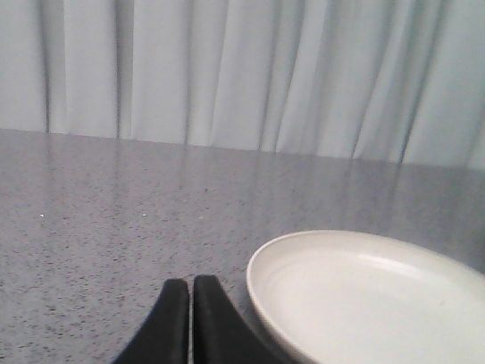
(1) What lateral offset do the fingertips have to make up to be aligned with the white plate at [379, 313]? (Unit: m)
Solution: right: 0.142 m
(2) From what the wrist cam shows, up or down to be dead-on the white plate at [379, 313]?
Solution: down
